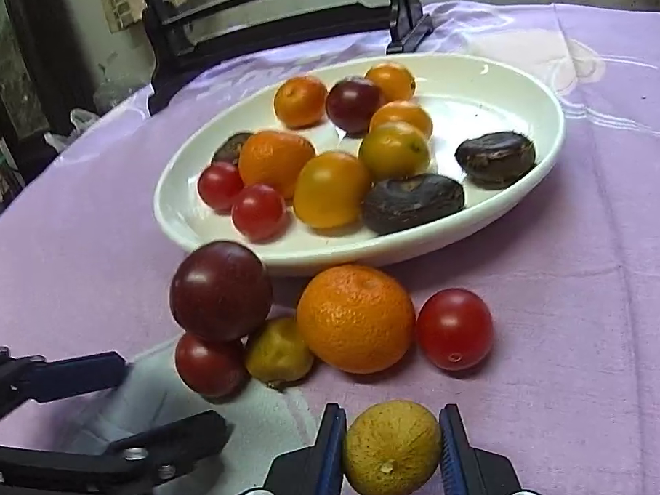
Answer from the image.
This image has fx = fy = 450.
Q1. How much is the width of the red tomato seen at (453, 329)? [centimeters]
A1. Somewhere near 2.8 centimeters.

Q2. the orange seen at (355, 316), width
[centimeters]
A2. Just about 4.4 centimeters.

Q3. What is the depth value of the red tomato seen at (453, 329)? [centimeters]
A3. Roughly 15.5 centimeters.

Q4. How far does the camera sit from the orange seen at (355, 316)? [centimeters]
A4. It's roughly 15.5 centimeters from the lens.

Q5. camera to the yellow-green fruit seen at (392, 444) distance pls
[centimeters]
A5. That's 10.4 centimeters.

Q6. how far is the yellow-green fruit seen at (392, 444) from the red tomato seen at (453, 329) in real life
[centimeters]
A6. Best guess: 6.0 centimeters.

